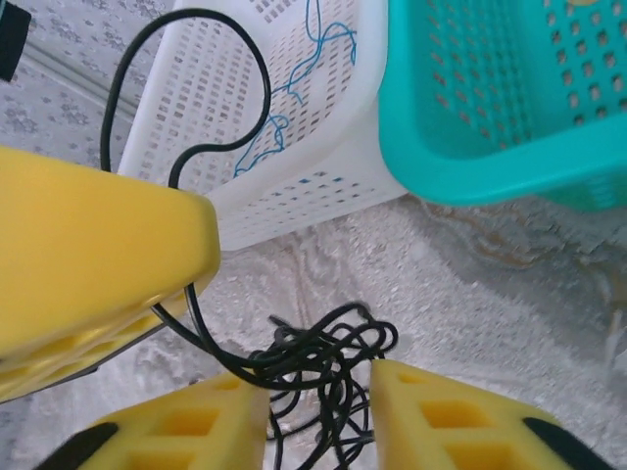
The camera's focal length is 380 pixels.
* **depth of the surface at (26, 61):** 65.3cm.
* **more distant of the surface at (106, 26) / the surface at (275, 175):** The surface at (106, 26).
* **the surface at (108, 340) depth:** 8.0cm.
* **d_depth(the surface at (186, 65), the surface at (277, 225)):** 11.4cm.
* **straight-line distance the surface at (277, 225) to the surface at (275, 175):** 11.5cm.
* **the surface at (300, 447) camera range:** 23.0cm.
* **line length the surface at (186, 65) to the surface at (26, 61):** 47.5cm.
